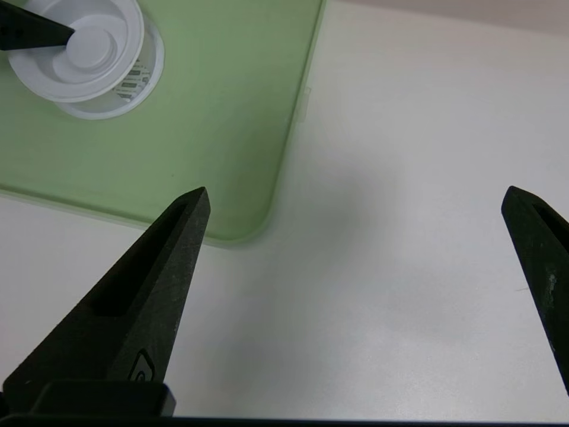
The spot at pixel column 87, row 354 lies at roughly 6.8 cm from the camera.
The range from the camera to the spot at pixel column 250, row 179 is 30.8 cm.
From the viewpoint of this photo, the spot at pixel column 92, row 196 is 32.3 cm away.
